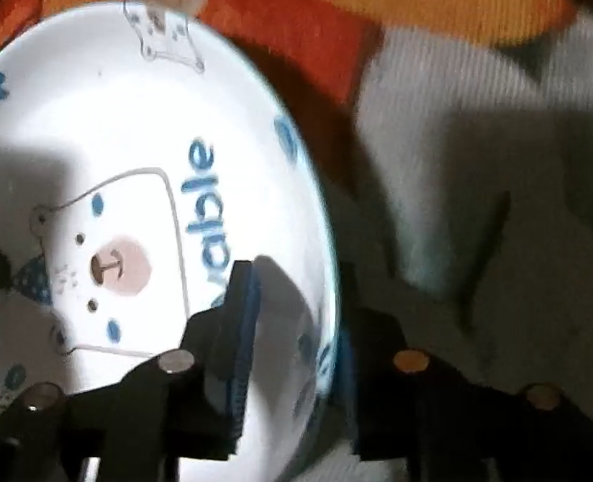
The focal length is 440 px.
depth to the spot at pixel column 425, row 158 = 125 millimeters
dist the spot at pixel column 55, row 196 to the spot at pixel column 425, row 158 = 139 millimeters
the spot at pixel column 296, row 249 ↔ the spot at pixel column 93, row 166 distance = 88 millimeters
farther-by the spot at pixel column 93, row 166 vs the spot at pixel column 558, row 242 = 39 millimeters
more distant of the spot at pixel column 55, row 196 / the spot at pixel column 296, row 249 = the spot at pixel column 55, row 196
